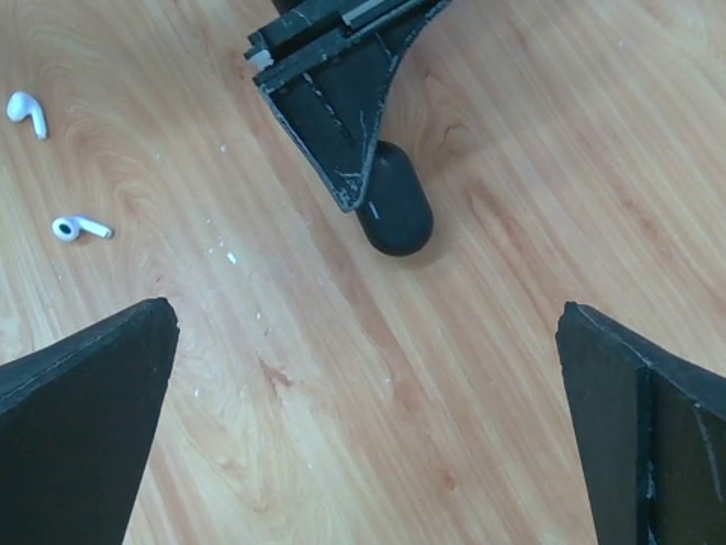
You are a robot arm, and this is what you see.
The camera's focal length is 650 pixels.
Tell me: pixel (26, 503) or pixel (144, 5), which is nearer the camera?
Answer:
pixel (26, 503)
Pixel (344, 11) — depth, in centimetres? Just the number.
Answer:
29
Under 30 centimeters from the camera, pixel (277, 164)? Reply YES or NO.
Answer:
NO
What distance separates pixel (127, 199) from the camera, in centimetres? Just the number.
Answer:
40
